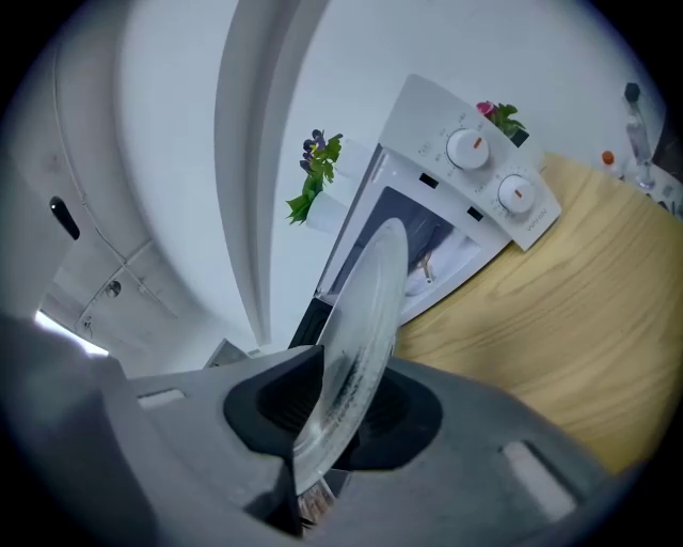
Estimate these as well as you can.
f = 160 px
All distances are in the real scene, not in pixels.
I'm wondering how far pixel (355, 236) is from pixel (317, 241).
46cm

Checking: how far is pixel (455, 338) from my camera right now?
26cm

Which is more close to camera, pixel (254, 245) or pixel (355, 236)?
Pixel (355, 236)

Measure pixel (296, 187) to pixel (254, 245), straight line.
47cm

